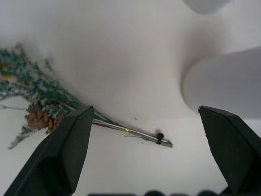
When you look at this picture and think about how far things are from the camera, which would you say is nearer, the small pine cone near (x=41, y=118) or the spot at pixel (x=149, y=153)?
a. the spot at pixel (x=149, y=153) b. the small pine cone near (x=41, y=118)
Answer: b.
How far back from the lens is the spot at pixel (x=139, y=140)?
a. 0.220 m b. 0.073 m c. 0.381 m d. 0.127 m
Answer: a.
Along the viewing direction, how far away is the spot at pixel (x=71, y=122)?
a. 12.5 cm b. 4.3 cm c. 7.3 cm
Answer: c.
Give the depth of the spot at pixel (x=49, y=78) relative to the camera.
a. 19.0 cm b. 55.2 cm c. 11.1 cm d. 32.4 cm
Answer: a.
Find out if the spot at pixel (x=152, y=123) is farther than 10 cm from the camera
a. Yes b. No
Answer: a.
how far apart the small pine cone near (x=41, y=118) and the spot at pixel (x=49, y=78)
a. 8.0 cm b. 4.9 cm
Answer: b.
